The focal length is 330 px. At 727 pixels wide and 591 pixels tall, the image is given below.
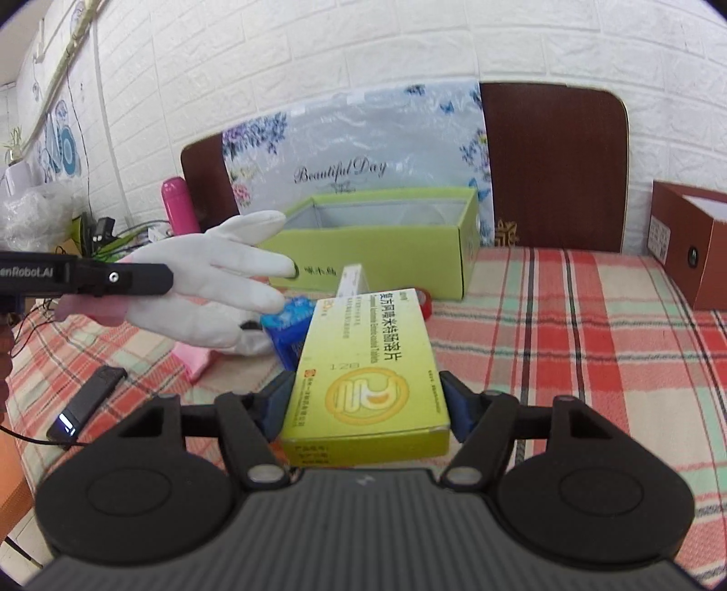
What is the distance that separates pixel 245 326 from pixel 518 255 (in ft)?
1.18

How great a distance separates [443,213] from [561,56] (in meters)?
0.31

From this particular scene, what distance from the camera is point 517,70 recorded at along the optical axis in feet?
1.18

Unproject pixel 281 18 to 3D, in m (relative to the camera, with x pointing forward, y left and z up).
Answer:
(0.432, 0.145, 0.480)

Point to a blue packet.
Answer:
[291, 327]

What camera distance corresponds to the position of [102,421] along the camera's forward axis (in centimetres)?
27.5

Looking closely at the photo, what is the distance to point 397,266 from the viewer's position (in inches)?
14.78

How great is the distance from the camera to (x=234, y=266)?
219 mm

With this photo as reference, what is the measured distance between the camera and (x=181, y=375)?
1.119 feet

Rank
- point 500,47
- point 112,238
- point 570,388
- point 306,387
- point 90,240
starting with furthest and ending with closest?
point 90,240 > point 112,238 > point 500,47 > point 570,388 > point 306,387

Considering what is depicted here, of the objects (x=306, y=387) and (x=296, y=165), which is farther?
(x=296, y=165)

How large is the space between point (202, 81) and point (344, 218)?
1.459 ft

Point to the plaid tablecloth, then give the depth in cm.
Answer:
(591, 327), 28.6 cm

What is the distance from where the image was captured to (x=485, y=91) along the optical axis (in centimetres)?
38.0

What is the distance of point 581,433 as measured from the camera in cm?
7.0

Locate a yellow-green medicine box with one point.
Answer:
(368, 363)

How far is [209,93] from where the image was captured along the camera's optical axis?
1.840ft

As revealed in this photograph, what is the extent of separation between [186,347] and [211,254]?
0.20 m

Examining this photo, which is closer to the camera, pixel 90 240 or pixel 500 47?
pixel 500 47

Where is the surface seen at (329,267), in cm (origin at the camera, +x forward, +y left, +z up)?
(41.8, 4.4, 3.3)

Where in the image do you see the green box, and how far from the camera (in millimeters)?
[386, 254], 372 millimeters
